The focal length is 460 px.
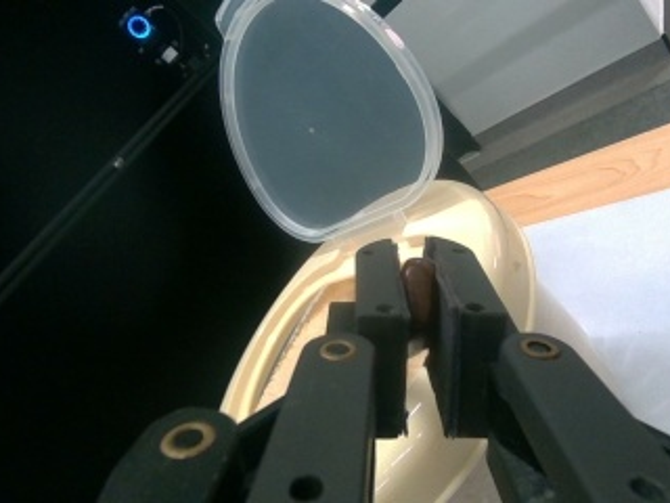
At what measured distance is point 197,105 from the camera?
4.352ft

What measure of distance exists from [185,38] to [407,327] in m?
1.49

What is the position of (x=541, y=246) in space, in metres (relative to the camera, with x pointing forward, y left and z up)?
(0.370, -0.174, 0.004)

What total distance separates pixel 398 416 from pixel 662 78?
177.4cm

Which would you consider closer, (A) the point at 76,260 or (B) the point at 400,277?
(B) the point at 400,277

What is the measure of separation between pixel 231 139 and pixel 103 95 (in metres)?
1.10

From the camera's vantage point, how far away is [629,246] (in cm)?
30.0

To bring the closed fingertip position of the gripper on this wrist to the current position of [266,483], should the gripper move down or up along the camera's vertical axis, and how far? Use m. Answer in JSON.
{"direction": "down", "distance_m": 0.018}

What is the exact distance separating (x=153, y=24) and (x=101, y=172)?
1.559 ft

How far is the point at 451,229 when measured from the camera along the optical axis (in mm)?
199

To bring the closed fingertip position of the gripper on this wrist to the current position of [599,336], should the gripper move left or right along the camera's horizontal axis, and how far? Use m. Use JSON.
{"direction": "right", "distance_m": 0.151}

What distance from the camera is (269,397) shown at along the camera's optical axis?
0.26 metres

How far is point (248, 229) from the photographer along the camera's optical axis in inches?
52.97

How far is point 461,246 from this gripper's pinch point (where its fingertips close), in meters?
0.02

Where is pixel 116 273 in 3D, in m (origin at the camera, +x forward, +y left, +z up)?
(1.138, 0.524, -0.053)

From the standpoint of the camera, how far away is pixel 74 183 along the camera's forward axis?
1128mm

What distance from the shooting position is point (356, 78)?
8.30 inches

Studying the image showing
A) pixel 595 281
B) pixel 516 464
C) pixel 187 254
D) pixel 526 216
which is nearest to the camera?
pixel 516 464

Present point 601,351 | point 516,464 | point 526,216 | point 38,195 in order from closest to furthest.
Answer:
point 516,464 → point 601,351 → point 526,216 → point 38,195

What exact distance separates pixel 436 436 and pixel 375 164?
14.2 cm

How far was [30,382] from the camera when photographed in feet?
3.33

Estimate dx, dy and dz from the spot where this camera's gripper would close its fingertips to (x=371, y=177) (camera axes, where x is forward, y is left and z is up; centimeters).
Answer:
(13.4, -0.3, 4.6)

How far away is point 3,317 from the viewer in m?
1.01

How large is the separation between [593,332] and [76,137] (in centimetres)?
122.3

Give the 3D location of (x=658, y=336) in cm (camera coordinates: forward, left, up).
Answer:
(24.7, -18.6, -4.9)

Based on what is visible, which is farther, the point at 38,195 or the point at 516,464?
the point at 38,195

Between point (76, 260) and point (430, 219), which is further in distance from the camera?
point (76, 260)
